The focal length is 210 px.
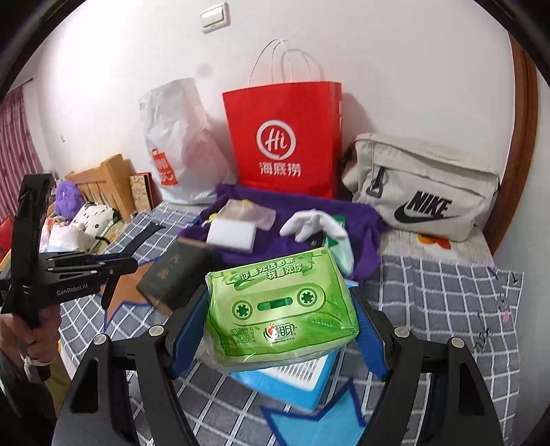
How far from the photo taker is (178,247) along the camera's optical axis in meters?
0.317

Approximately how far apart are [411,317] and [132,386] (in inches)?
15.96

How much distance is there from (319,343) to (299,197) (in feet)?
1.265

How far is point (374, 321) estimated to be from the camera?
7.8cm

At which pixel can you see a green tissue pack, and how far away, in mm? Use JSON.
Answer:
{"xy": [280, 305], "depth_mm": 96}

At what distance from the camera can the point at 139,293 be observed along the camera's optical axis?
0.320 m

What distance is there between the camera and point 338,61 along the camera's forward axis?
340 mm

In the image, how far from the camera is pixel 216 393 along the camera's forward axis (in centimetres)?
19.4

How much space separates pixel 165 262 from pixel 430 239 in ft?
1.613

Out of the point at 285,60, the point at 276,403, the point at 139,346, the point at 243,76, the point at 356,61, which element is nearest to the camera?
the point at 139,346

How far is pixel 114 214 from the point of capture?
0.989 metres

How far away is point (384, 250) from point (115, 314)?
50.8 centimetres

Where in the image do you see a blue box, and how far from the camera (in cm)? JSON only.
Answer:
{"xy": [299, 381], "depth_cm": 16.2}

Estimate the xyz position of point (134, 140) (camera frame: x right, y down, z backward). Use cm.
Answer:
(-63.6, -41.0, -70.0)

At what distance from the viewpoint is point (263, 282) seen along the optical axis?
0.102m

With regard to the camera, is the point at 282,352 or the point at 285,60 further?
the point at 285,60

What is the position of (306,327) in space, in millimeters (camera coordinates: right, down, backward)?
(12, 43, -90)

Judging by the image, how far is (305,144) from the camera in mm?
382

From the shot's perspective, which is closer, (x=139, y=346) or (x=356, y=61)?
(x=139, y=346)
